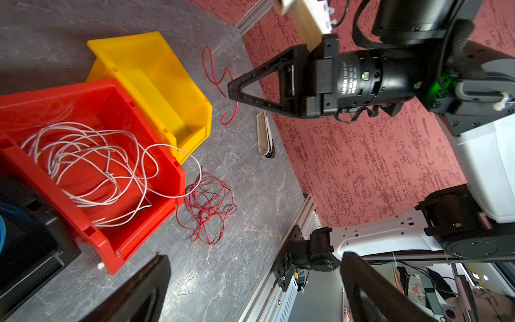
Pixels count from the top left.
How far laterally do the gripper fingers have to travel to be aligned with the yellow bin @ (138, 58)?
(A) 195 millimetres to the left
(B) 195 millimetres to the right

A

How far away along the pointing direction is the red plastic bin @ (97, 104) from the gripper fingertips?
(A) 276 millimetres
(B) 176 millimetres

B

Relative to the gripper's current aim, how far over and up or down is the red plastic bin @ (97, 104)?
(A) 204 millimetres to the left, then 42 millimetres down
(B) 204 millimetres to the right, then 42 millimetres up
(C) 204 millimetres to the left, then 42 millimetres up
(D) 204 millimetres to the right, then 42 millimetres down

C

What's the depth of the yellow bin @ (138, 58) in this frame?
(A) 302 millimetres
(B) 203 millimetres

A

Looking through the gripper camera, what's the vertical distance between the gripper's aim line and the yellow bin @ (138, 58)?
(A) 93 millimetres up
(B) 93 millimetres down

A

